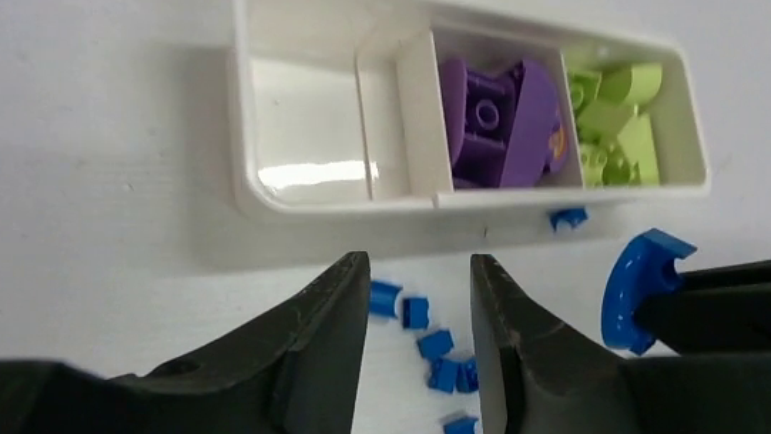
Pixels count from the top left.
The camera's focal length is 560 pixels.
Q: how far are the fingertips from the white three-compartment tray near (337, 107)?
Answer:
around 5.9in
